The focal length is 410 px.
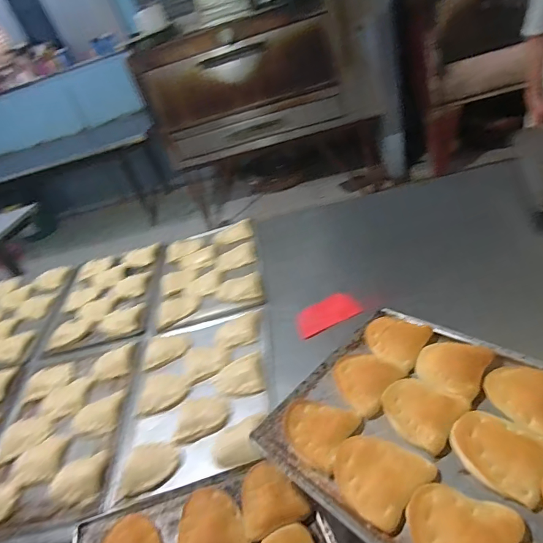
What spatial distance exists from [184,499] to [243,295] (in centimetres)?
61.4

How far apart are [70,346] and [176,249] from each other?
459mm

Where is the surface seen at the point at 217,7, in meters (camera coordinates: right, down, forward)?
(-0.324, -1.600, 2.507)

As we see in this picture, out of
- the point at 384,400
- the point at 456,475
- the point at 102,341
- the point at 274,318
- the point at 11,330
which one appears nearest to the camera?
the point at 456,475

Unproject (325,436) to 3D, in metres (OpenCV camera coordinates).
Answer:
(0.071, 0.218, 0.550)

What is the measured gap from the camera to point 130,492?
79.8cm

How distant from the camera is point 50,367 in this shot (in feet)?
3.719

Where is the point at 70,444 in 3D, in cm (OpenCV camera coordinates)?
(-44.6, 38.4, 92.0)

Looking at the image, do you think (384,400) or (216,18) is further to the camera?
(216,18)

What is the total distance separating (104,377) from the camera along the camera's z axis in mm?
1042

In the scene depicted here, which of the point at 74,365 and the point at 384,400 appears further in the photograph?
the point at 74,365

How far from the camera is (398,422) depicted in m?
0.538

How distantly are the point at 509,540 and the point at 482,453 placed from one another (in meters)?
0.090

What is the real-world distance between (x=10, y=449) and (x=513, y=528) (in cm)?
102.0

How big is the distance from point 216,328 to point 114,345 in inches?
11.84

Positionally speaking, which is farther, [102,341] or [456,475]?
[102,341]

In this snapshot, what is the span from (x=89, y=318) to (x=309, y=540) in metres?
0.968

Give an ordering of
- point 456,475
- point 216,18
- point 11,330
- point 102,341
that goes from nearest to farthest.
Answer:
point 456,475 → point 102,341 → point 11,330 → point 216,18

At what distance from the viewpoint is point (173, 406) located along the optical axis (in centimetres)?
93.5

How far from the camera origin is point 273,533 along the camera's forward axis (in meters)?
0.548

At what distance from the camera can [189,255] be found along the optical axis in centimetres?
140.4

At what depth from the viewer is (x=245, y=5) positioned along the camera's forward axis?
250.2 cm

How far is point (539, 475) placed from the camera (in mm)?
441
